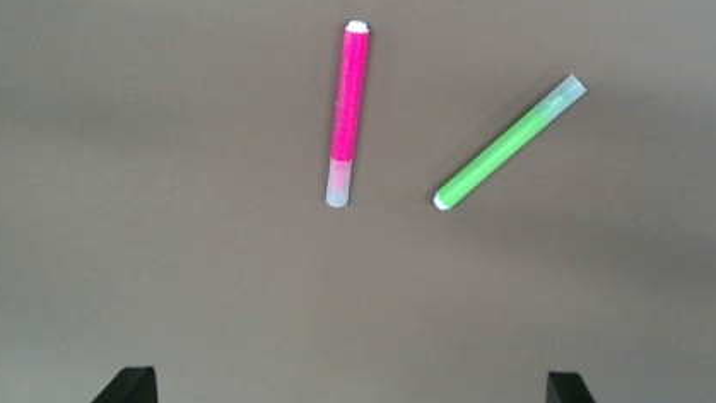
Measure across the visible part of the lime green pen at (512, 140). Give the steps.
Physical size ≈ 13.2 cm
Opposite edges: (436, 206), (580, 82)
Size in pixels = sqrt((580 - 436)^2 + (206 - 82)^2) = 190 px
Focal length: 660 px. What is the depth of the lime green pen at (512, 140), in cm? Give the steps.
Depth = focal length * physical size / size in pixels = 660 * 13.2 / 190 = 45.9 cm
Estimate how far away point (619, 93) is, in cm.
45.7
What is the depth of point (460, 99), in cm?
46.1
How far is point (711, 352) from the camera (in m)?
0.52
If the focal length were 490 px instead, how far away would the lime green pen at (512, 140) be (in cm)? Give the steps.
Depth = focal length * physical size / size in pixels = 490 * 13.2 / 190 = 34.0 cm
